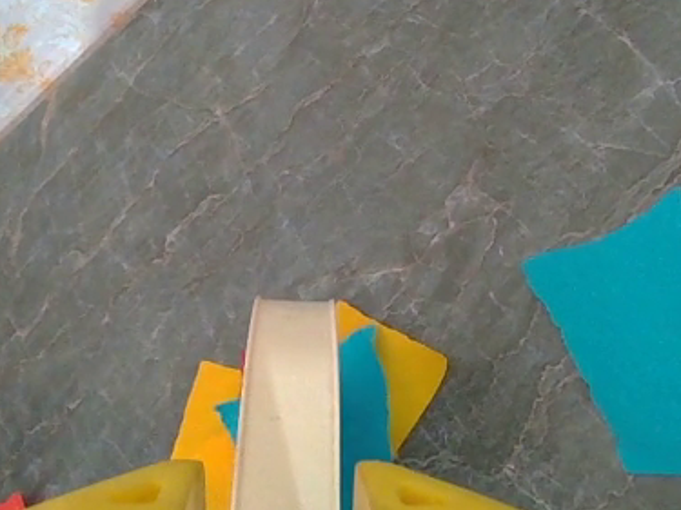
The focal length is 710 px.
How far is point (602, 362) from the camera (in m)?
0.19
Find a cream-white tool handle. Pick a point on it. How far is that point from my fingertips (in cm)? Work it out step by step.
Where the fingertips would meet: pixel (284, 494), depth ≈ 9.3 cm
Cream-white tool handle: pixel (287, 423), depth ≈ 15.6 cm
Forward = object depth - fingertip depth = 15.6 - 9.3 = 6.3 cm
Right of the fingertips ≈ 0.1 cm
Down from the fingertips ≈ 0.8 cm
Distance = √(forward² + right² + down²) = √(6.3² + 0.1² + 0.8²) = 6.4 cm
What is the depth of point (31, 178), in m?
0.42
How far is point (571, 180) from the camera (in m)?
0.21
